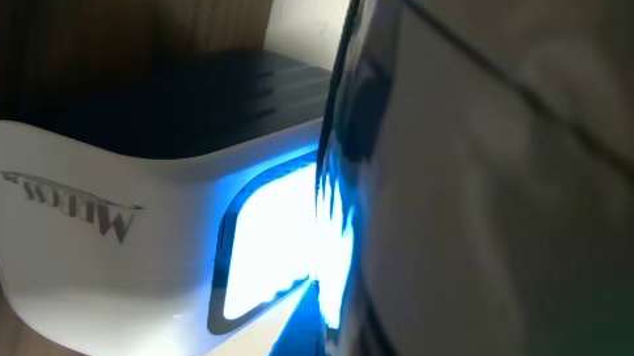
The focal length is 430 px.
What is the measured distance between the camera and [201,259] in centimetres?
12.0

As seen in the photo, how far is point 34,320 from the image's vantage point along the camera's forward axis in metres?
0.136

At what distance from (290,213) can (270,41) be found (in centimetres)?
12.0

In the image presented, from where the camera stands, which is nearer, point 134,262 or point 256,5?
point 134,262

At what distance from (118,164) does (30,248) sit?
0.042 m

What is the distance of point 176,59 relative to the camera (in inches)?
6.92

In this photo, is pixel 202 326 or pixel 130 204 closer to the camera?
pixel 130 204

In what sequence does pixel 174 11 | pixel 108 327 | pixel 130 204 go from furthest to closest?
pixel 174 11 → pixel 108 327 → pixel 130 204

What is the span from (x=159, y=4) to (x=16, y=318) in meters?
0.127

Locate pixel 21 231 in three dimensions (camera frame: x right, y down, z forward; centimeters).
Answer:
(-7.7, 1.4, 11.5)

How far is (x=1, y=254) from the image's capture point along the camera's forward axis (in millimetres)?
123

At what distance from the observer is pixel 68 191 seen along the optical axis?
104 mm

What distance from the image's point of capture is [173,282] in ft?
0.393

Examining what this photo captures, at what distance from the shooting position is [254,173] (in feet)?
0.387

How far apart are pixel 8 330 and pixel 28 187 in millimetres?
87

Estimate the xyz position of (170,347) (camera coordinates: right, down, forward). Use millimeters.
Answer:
(-45, 53, 137)

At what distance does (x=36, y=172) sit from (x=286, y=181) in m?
0.064

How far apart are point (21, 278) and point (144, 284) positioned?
0.040 meters

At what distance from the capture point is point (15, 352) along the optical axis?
0.170 metres

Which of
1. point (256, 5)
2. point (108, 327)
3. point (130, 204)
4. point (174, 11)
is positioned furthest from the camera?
point (256, 5)

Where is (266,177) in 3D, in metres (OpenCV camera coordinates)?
(-0.014, 0.000, 0.123)

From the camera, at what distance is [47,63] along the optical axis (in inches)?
4.97

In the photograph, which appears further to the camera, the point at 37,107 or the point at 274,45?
the point at 274,45
